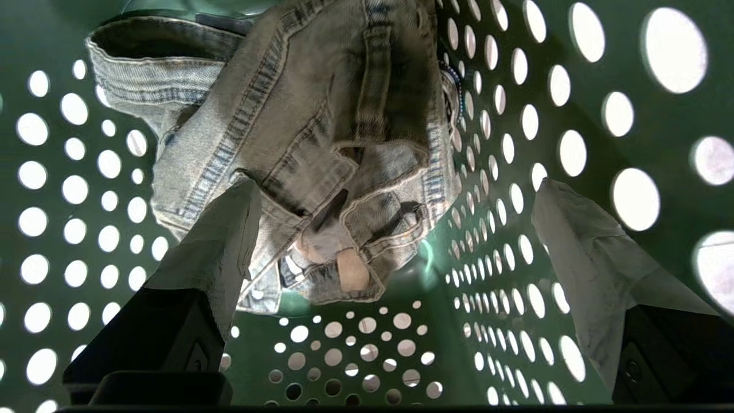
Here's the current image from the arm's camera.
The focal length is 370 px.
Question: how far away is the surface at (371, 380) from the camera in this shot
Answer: 38.0 centimetres

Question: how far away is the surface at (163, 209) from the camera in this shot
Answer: 25.7 centimetres

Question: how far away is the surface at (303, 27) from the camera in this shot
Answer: 19.8 centimetres

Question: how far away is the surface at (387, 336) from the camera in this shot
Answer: 41.1 centimetres

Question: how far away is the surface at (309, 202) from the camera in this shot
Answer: 24.4 centimetres

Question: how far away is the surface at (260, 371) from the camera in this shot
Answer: 37.6 centimetres

